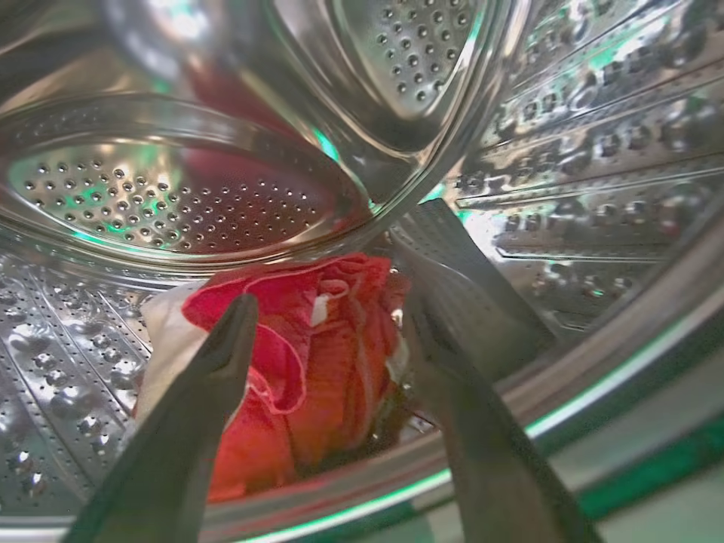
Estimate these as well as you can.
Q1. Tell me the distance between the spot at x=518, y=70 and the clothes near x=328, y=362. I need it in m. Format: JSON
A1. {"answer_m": 0.26}

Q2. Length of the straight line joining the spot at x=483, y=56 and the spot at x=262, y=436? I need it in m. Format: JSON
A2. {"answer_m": 0.32}

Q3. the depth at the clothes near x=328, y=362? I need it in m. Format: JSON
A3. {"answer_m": 0.25}

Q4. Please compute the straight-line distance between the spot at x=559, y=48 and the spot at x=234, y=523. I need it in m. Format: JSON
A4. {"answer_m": 0.34}

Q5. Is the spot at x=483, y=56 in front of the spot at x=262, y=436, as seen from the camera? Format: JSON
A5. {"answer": false}

